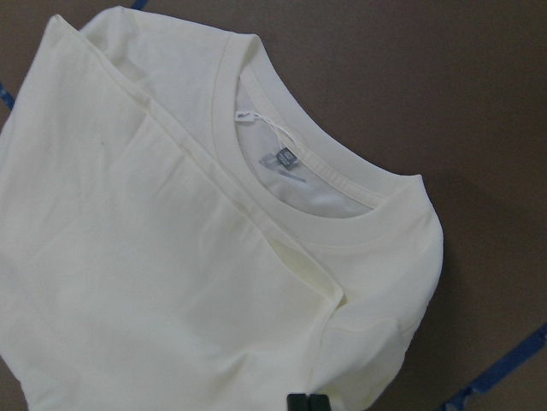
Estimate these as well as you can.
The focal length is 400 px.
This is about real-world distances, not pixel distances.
Operator: Please estimate how far the point at column 366, row 92 lies from the point at column 377, row 98. Use a full sentence.
Robot: Going straight from the point at column 366, row 92 to the point at column 377, row 98 covers 9 millimeters.
Operator: What's the range from the camera to the point at column 44, row 21? Use a full sentence.
Robot: The range from the camera to the point at column 44, row 21 is 378 millimeters.
Operator: In the actual world, the point at column 184, row 218 is how far from the point at column 254, row 132? Use a full sentence.
Robot: The point at column 184, row 218 and the point at column 254, row 132 sit about 91 millimeters from each other.
Operator: Quick one: depth of the point at column 377, row 98? Use a full sentence.
Robot: The point at column 377, row 98 is at a depth of 287 millimeters.
Operator: Which is at a greater distance from the camera, the point at column 366, row 92 or the point at column 37, row 317? Use a full sentence.
Robot: Measured from the camera, the farther of the point at column 366, row 92 and the point at column 37, row 317 is the point at column 37, row 317.
